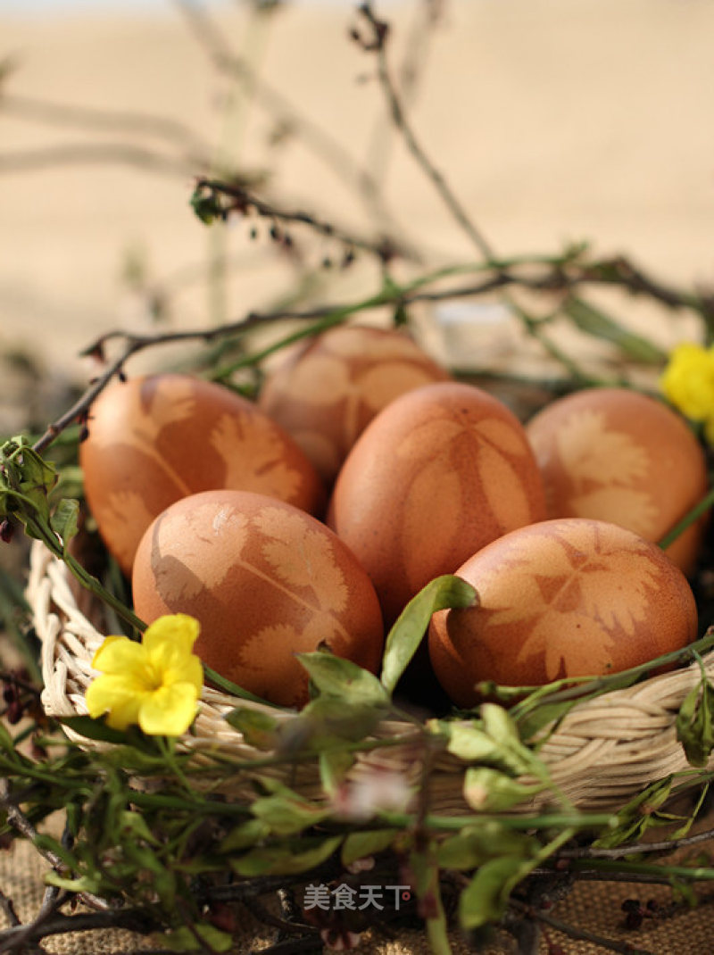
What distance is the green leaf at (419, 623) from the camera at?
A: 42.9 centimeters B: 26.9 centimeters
B
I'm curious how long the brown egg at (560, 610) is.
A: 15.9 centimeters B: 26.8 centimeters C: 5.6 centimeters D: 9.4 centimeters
C
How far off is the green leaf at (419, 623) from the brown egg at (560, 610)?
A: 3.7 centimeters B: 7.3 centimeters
A
